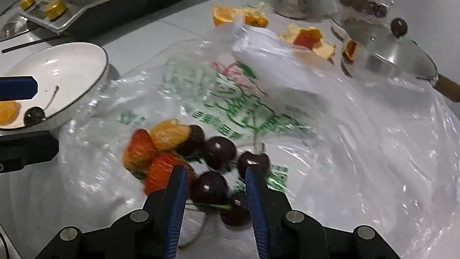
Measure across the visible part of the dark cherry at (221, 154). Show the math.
True size ≈ 2.6 cm
Edge pixels: (203, 145), (232, 160)
Size in pixels = √((232 - 203)² + (160 - 145)²) = 33 px
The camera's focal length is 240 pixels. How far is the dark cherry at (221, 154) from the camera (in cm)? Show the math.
Depth = focal length × true size / size in pixels = 240 × 2.6 / 33 = 18.9 cm
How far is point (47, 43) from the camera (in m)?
0.390
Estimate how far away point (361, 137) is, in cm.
16.2
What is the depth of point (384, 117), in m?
0.145
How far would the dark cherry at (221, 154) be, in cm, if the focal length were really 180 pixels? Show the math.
Depth = focal length × true size / size in pixels = 180 × 2.6 / 33 = 14.2 cm
